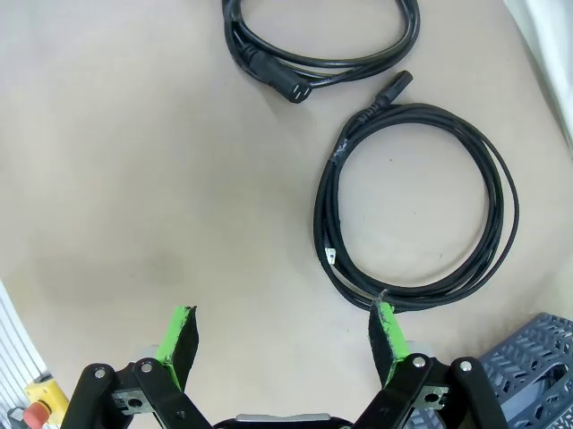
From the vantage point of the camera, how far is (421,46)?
230 millimetres

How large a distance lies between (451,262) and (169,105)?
262 mm

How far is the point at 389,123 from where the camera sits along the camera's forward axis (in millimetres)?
225

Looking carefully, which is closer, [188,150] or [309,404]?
[188,150]

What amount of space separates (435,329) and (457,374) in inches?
7.63

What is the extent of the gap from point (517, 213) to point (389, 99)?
0.514 feet

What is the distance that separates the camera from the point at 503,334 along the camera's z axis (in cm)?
25.9

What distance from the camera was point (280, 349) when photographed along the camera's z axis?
0.816 ft

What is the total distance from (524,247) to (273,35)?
294 mm

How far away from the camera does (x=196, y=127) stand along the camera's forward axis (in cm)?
23.0

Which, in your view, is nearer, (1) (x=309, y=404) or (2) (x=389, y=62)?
(2) (x=389, y=62)

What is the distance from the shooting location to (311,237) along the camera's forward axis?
241mm

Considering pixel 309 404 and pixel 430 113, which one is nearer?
pixel 430 113

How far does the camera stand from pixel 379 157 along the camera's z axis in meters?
0.24

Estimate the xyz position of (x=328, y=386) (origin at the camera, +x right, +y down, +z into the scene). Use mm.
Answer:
(36, 143, 254)

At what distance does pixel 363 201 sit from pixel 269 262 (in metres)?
0.08

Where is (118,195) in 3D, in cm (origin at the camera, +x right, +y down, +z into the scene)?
(-13.2, -2.1, 23.2)

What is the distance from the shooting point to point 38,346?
241mm

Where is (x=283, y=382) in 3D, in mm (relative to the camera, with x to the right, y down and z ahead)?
(-2, 137, 252)

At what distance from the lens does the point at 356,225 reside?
0.24 metres

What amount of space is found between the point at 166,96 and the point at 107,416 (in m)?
0.22
